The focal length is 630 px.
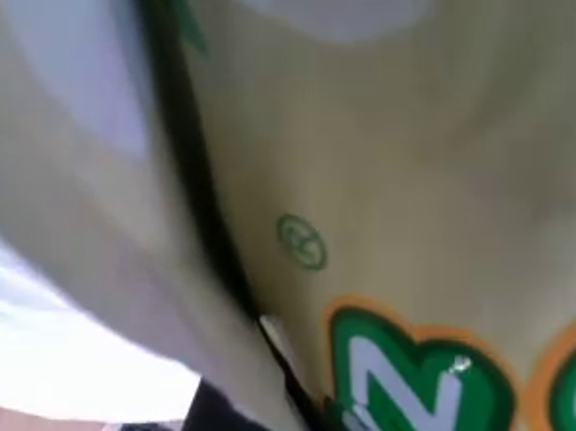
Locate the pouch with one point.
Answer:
(472, 181)

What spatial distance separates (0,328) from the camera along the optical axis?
0.371 m

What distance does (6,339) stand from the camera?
0.362m

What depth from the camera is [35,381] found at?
0.370m

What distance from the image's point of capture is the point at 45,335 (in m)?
0.378

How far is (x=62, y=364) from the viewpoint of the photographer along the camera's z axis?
375mm

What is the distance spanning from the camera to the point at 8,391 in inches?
14.58
